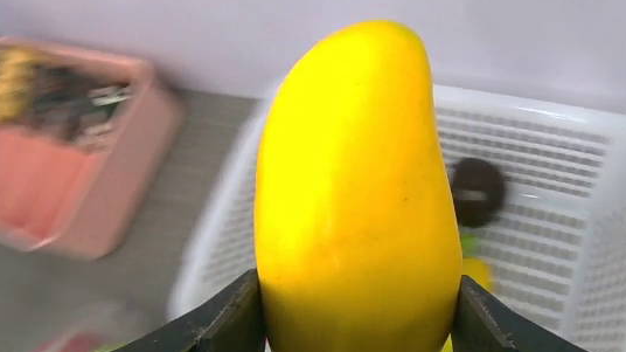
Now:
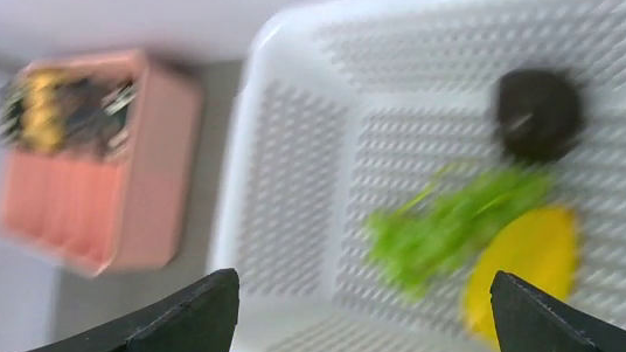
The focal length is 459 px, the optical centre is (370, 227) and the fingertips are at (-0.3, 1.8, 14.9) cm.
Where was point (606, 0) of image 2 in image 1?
[526, 129]
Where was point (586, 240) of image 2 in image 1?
[497, 287]
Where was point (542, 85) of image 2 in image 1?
[483, 171]
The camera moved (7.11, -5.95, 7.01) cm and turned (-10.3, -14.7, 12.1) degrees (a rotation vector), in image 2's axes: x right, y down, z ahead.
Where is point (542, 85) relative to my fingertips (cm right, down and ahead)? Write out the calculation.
Match in image 1: (483, 171)
Lens distortion: small
Corrected for the turn = (483, 171) rotated by (10.3, 14.7, -12.1) degrees = (601, 34)
Parallax in x = 601 - 542 = 59 px
Pixels from centre = 601 - 370 = 231 px
Depth = (focal length · move right - pixels from centre · move ahead) / parallax = (459 · 7.11 - 231 · 7.01) / 59 = (3263.49 - 1619.31) / 59 = 1644.18 / 59 = 27.9 cm
Right of the camera = (x - centre x) · depth / focal length = (542 - 370) · 27.9 / 459 = 10.5 cm
Down from the camera = (y - centre y) · depth / focal length = (85 - 227) · 27.9 / 459 = -8.6 cm
Offset = (right, down, depth) - fingertips = (10.5, -8.6, 27.9) - (-0.3, 1.8, 14.9) = (10.8, -10.4, 13.0) cm
Between the fingers? no
